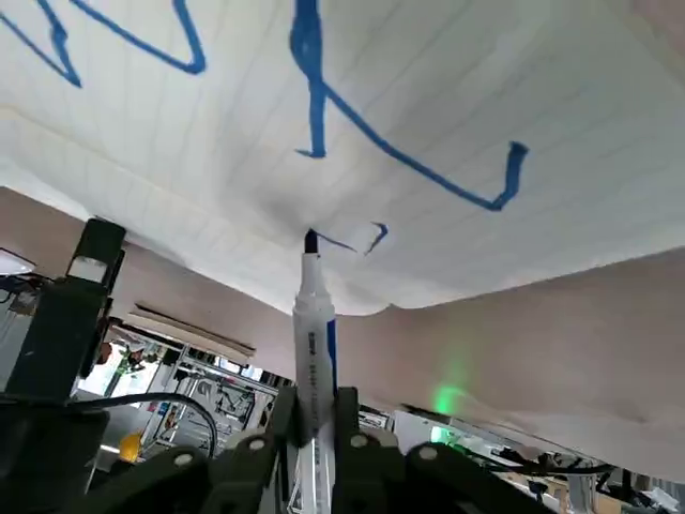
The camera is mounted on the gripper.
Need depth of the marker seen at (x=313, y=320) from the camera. approx. 13.2 centimetres
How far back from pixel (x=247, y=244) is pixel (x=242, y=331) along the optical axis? approx. 37.1 centimetres
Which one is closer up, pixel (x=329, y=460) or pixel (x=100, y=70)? pixel (x=100, y=70)
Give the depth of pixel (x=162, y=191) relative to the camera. approx. 15.9 centimetres
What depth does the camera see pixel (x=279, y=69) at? approx. 8.2 centimetres
